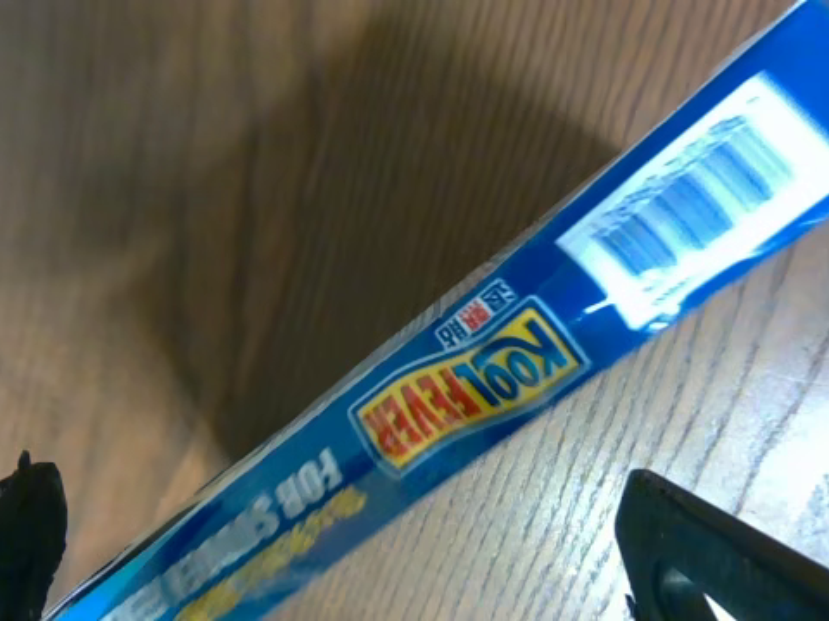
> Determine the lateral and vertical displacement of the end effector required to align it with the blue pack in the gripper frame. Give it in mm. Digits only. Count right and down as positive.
(+58, -60)
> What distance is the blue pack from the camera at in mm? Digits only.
74
